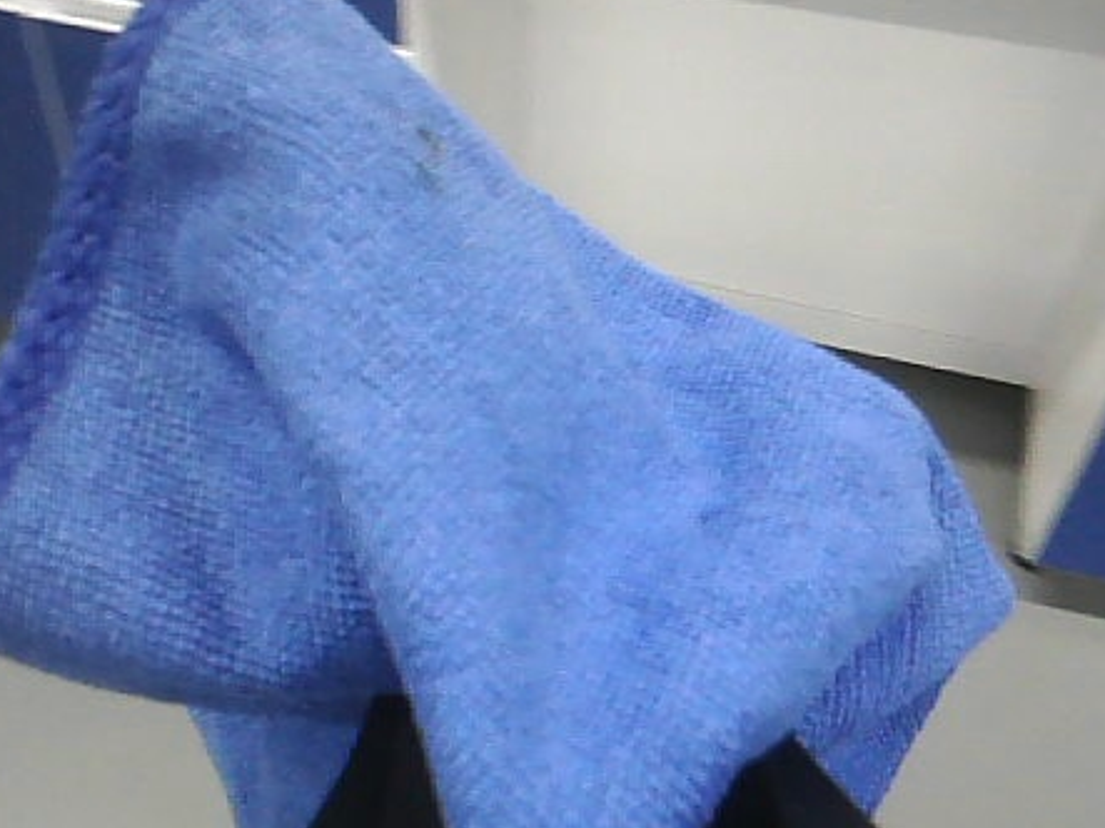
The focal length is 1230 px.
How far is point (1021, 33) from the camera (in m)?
1.309
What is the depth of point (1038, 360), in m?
1.585
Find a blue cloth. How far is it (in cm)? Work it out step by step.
Position in the image: (517, 467)
Edges: (38, 265), (747, 761)
Span in the image = sqrt((747 - 38)**2 + (761 - 265)**2) = 865 px
Physical span ~ 7.2 cm
Distance = focal length * physical span / span in the image = 1230 * 7.2 / 865 = 10.2 cm
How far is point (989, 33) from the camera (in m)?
1.319
